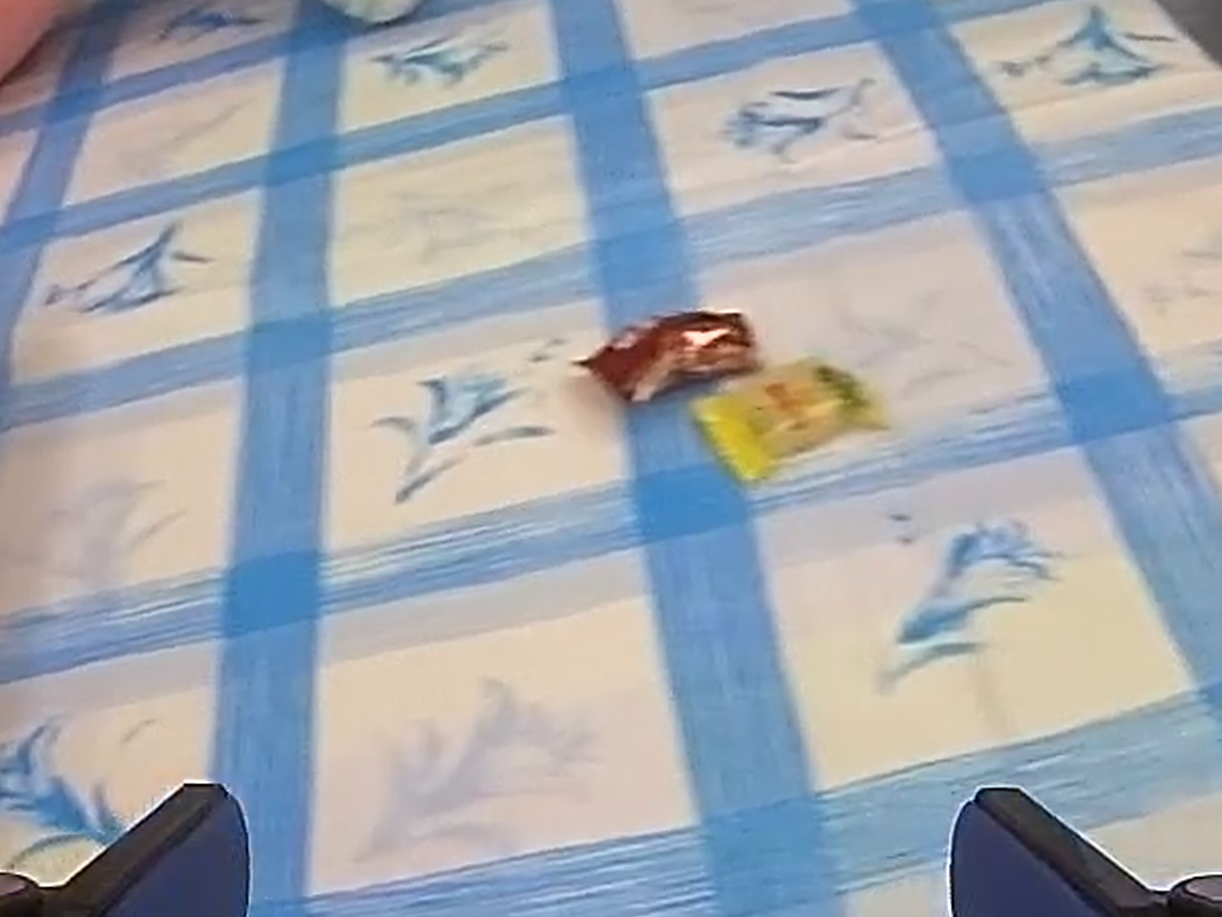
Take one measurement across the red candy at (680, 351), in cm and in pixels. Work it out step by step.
Real size: about 4.7 cm
Edges: (593, 377), (752, 330)
Size in pixels = sqrt((752 - 593)^2 + (377 - 330)^2) = 166 px
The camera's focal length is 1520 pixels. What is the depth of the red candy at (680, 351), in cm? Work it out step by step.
Depth = focal length * real size / size in pixels = 1520 * 4.7 / 166 = 43.0 cm
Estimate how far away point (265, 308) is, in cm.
49.8
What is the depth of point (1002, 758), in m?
0.320
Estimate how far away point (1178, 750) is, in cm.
31.0
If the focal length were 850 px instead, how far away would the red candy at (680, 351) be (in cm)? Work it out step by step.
Depth = focal length * real size / size in pixels = 850 * 4.7 / 166 = 24.1 cm
